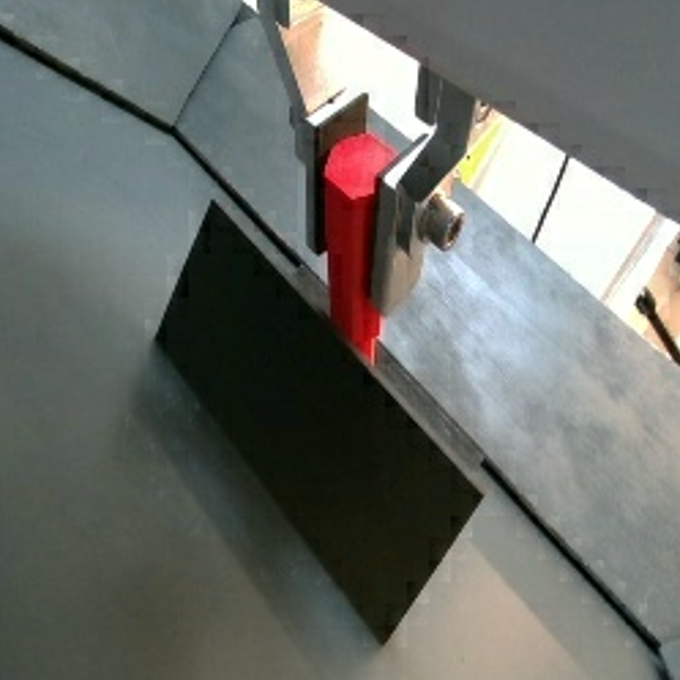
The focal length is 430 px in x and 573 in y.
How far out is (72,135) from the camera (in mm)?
268

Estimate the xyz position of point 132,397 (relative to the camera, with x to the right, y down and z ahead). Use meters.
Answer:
(-0.067, 0.014, 0.135)

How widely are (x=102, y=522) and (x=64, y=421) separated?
27 millimetres

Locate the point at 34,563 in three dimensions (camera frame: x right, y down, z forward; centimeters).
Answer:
(-6.1, 3.3, 8.3)

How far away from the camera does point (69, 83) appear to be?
350 mm

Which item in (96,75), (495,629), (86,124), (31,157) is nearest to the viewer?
(495,629)

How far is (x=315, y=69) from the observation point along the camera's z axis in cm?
12.1

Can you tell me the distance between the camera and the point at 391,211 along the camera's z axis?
0.11 m

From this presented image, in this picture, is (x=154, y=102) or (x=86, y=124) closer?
(x=86, y=124)

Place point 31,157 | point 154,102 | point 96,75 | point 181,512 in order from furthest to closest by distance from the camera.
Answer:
point 154,102 > point 96,75 > point 31,157 > point 181,512

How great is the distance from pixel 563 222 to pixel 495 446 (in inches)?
10.69

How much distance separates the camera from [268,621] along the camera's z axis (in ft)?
0.36

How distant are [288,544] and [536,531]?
25.4 centimetres

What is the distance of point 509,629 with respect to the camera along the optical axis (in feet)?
0.62

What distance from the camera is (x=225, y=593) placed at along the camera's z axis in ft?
0.35

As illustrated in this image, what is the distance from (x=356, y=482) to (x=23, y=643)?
86 mm

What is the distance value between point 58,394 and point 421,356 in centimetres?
29.9

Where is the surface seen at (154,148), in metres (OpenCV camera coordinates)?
(-0.165, -0.128, 0.376)

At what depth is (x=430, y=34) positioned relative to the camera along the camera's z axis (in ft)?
0.23

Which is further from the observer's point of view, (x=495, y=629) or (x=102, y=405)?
(x=495, y=629)

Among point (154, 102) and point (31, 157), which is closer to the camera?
point (31, 157)

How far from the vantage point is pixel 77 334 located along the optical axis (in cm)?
13.9

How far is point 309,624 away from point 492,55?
0.362 ft
